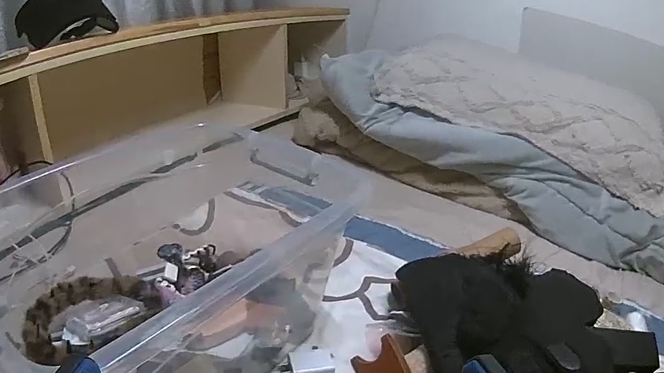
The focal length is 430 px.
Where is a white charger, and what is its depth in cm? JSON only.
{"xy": [311, 367], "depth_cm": 43.8}
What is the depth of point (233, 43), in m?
1.151
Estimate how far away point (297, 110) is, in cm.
119.8
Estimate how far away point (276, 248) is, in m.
0.315
